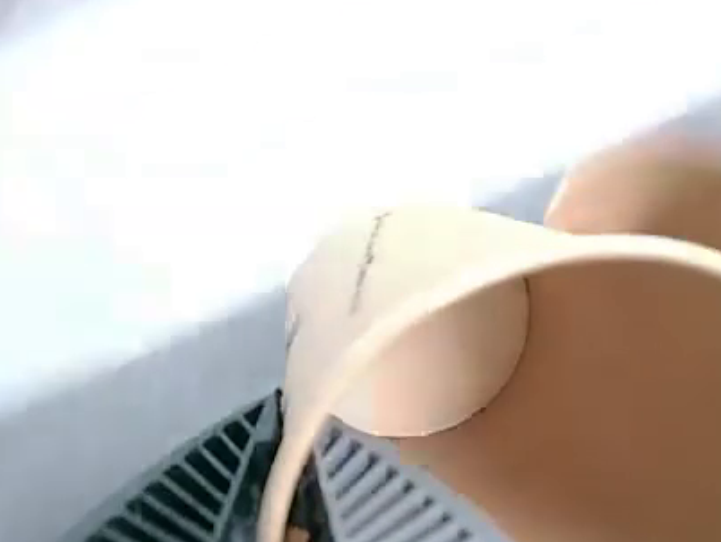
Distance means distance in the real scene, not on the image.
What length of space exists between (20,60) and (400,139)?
21.8 centimetres

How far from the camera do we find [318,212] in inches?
20.20

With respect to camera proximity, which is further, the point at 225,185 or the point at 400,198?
the point at 400,198

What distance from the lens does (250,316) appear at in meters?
0.51

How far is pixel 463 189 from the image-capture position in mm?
524

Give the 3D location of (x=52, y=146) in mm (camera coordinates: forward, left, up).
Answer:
(420, 162, 66)

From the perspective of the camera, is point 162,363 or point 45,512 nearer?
point 45,512

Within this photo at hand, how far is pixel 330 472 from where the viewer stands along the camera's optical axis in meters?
0.11

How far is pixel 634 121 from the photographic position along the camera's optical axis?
0.52 meters

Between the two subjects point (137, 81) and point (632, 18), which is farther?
point (632, 18)

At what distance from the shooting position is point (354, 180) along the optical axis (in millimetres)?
504

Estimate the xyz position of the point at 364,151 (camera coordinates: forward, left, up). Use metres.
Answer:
(0.491, -0.003, 0.072)

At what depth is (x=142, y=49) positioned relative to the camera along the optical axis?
400mm

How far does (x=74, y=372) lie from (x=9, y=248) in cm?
9.8

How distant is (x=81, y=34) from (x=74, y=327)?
20.2 cm

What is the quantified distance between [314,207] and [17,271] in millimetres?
183

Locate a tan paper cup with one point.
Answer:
(619, 456)

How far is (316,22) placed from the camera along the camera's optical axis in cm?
42.1
